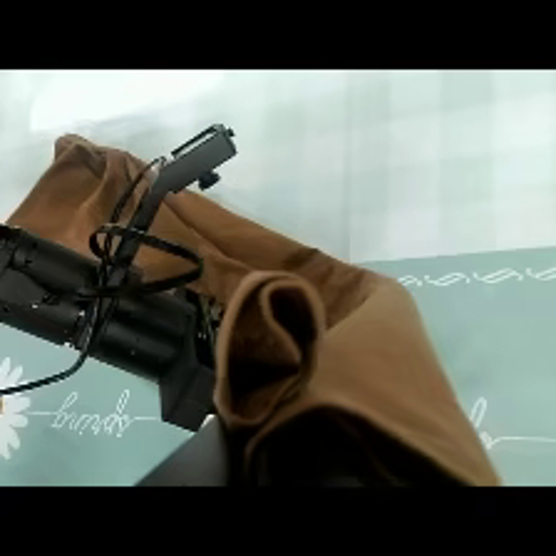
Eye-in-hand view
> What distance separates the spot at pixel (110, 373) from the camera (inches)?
About 22.1 in
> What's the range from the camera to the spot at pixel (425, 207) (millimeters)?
About 447 mm
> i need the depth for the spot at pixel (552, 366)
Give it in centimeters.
About 39.0 cm
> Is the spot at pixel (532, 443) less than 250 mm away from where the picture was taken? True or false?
False
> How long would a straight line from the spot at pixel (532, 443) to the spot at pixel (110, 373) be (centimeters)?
About 37.0 cm
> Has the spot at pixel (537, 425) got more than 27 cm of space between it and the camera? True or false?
True
